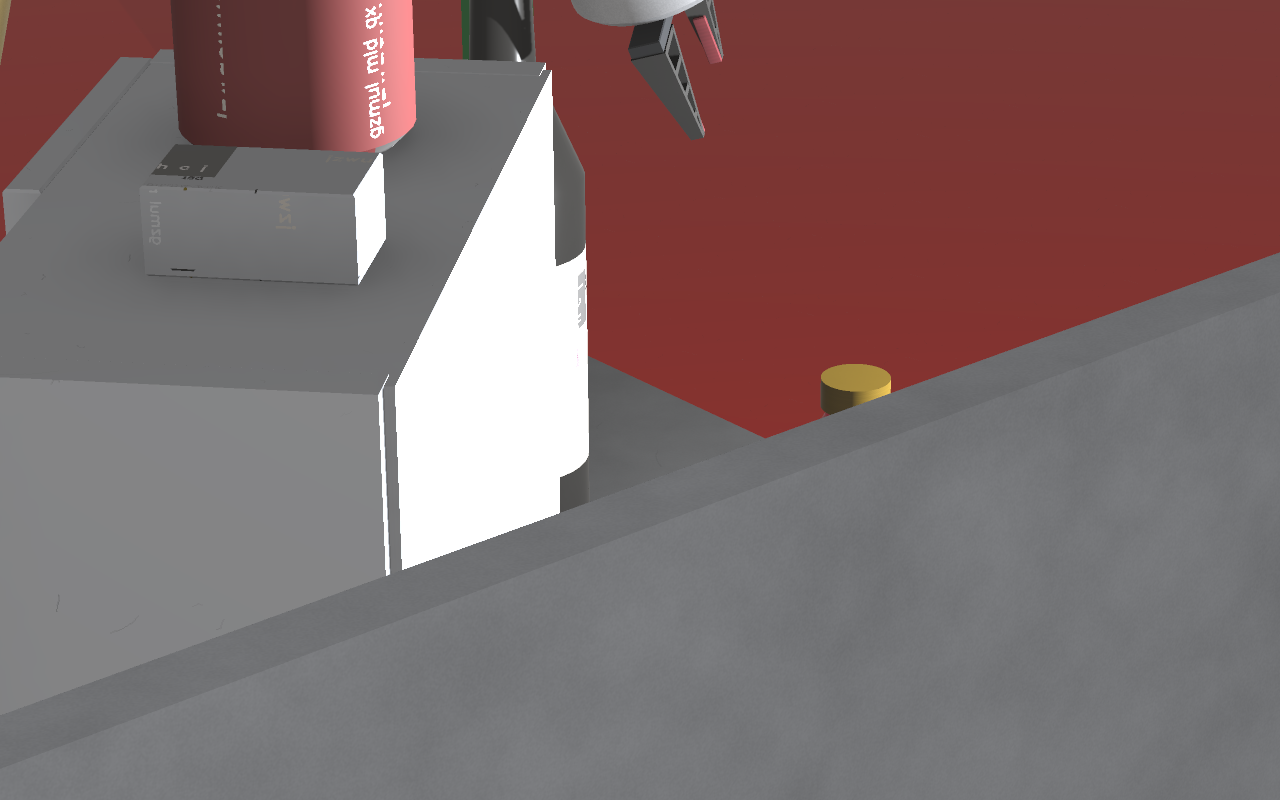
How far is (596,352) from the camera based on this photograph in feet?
11.740

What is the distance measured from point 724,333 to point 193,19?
7.976ft

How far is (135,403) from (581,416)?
0.627 m

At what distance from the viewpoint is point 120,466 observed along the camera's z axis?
1056mm

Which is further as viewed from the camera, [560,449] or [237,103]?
[560,449]

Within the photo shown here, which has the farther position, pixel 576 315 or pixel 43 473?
pixel 576 315

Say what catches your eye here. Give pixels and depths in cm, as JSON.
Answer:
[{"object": "box", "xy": [263, 214], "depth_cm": 111.2}]

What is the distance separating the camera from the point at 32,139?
4211 mm

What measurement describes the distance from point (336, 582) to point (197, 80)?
0.238 m

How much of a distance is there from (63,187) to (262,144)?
0.072 meters

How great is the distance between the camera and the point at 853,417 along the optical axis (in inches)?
34.11

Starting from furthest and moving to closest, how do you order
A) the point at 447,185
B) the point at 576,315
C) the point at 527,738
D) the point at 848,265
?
the point at 848,265 > the point at 576,315 > the point at 447,185 > the point at 527,738

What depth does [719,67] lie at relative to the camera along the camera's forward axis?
445.2cm

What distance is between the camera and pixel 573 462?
5.455 feet

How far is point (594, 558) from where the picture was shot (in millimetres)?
800

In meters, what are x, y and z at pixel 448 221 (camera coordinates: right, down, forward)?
(-0.066, -0.061, 1.172)

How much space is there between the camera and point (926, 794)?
0.909m

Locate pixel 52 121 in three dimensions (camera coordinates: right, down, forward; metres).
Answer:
(-0.737, -0.349, 4.273)
